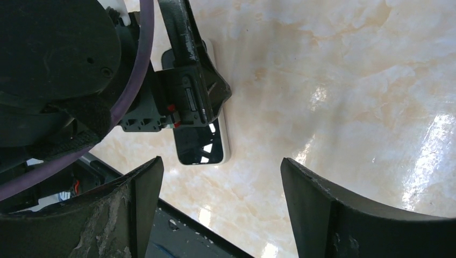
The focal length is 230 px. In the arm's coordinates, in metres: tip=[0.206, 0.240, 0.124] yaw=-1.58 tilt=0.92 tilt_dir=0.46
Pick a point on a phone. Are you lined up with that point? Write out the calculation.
Phone: pixel (201, 142)
Spot straight below the gripper: (277, 142)
Offset right in the image ≈ -0.090 m
Offset up in the image ≈ -0.004 m
Image right, in the arm's axes = (cos(yaw), sin(yaw)) = (cos(-1.58), sin(-1.58)) = (-0.009, -1.000)
Image up, in the arm's axes = (-sin(yaw), cos(yaw)) = (1.000, -0.009)
Move = offset right * image right + offset up * image up = -0.090 * (-0.009, -1.000) + (-0.004) * (1.000, -0.009) = (-0.003, 0.090) m
New position = tip + move = (0.206, 0.240) + (-0.003, 0.090) = (0.203, 0.330) m
Length of the move = sqrt((-0.003)^2 + 0.090^2) = 0.090 m
Lined up (within 0.02 m)? 0.090 >= 0.02, so no
